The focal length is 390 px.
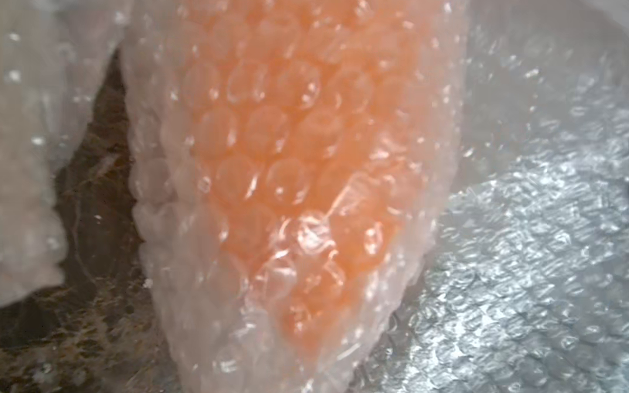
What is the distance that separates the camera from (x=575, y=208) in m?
0.168

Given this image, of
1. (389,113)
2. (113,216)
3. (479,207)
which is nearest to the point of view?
(389,113)

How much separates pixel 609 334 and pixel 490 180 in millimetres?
84

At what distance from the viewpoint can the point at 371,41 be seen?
0.085 metres

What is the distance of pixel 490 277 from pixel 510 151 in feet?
0.144

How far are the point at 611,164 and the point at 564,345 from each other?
2.71 inches

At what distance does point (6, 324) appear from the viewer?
103 millimetres

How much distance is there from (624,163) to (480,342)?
0.258 feet

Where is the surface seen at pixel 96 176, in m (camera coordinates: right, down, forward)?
(-0.078, -0.007, 0.130)

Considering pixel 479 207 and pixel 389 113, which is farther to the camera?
pixel 479 207

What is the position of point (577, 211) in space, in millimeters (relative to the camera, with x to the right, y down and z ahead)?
(95, 7, 168)

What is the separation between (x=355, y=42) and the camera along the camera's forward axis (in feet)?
0.273

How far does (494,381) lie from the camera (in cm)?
17.4

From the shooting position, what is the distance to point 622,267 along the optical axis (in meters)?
0.175

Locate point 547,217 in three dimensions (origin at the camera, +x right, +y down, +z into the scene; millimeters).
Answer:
(84, 9, 165)

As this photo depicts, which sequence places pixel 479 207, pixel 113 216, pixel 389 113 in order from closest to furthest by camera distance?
pixel 389 113 → pixel 113 216 → pixel 479 207

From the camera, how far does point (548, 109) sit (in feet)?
0.542

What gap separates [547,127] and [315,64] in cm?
11.8

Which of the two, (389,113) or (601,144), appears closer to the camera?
(389,113)

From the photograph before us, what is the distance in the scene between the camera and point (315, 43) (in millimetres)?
81

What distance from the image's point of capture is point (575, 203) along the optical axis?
6.60 inches
